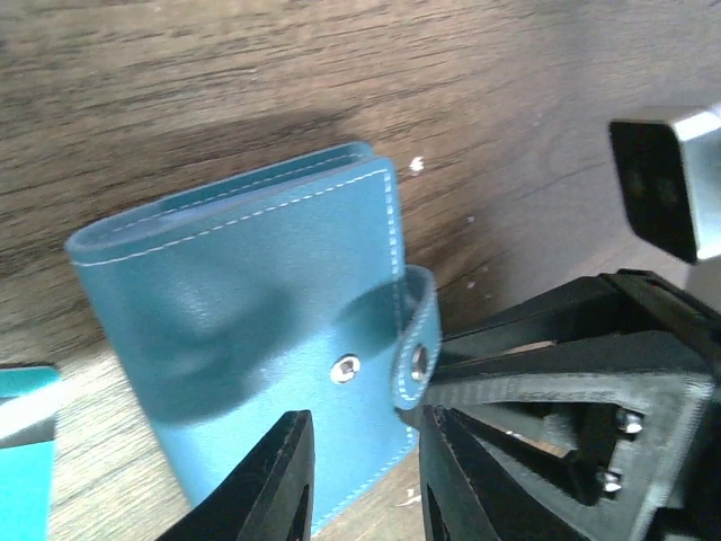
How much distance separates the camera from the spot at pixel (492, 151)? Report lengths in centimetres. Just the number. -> 15.8
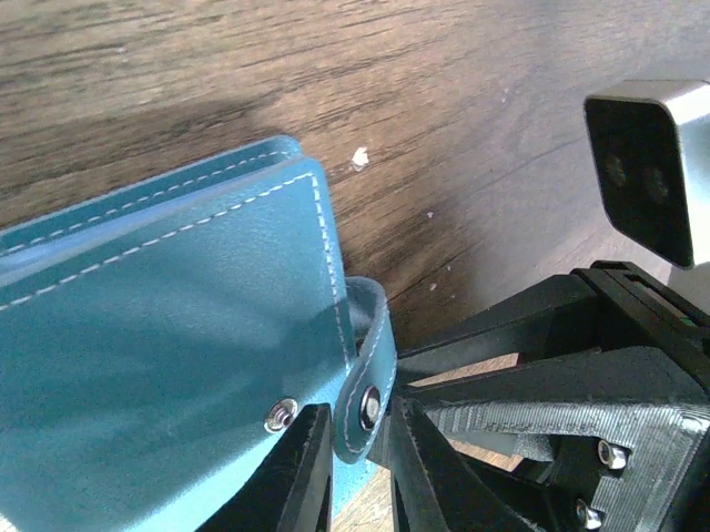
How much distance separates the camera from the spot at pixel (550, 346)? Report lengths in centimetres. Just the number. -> 13.7
